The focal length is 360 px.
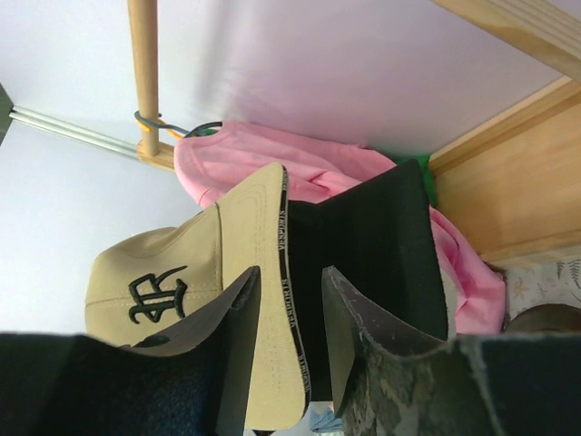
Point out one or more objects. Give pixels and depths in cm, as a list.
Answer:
- black cap [363,246]: 24.3 cm
- khaki brim [264,228]: 20.9 cm

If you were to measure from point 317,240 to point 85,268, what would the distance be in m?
0.766

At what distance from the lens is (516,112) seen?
0.530m

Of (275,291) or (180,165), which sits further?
(180,165)

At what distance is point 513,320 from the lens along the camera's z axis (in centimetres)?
47.5

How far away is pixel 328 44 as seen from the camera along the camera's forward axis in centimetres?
50.0

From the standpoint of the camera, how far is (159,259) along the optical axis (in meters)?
0.271

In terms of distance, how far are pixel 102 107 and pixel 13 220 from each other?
1.102 feet

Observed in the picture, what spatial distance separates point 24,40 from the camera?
63.0cm

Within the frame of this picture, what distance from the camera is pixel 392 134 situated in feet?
2.172

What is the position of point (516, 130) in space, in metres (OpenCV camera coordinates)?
(0.352, -0.145, 0.557)

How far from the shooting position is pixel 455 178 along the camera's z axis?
2.195 feet

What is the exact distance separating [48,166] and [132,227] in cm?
24.9

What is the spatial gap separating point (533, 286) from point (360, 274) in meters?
0.368

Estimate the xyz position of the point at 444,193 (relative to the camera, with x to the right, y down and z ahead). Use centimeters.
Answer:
(29.1, -5.6, 68.4)

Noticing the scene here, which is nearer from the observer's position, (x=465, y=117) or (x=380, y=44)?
(x=380, y=44)

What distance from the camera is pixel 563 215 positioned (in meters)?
0.459

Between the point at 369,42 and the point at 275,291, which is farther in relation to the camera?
the point at 369,42
